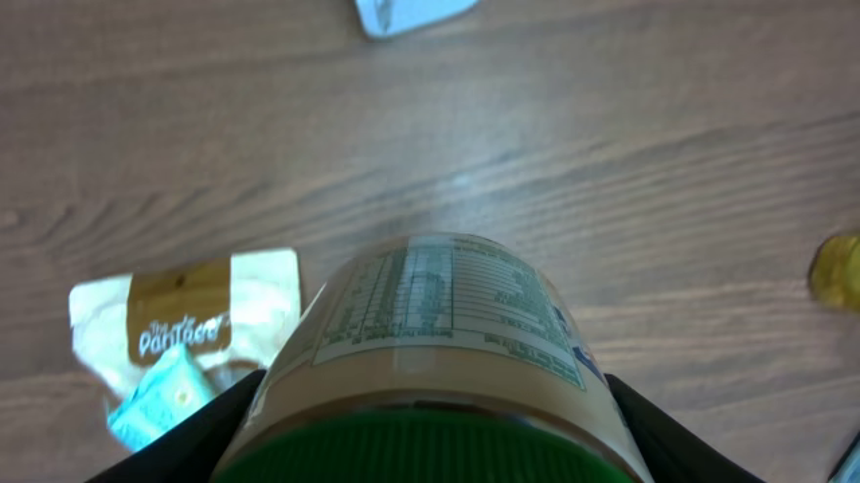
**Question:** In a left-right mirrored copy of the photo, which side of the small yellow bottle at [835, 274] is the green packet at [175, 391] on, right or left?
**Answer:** right

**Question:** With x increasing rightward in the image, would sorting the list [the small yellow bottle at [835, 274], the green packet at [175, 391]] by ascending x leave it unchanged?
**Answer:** no

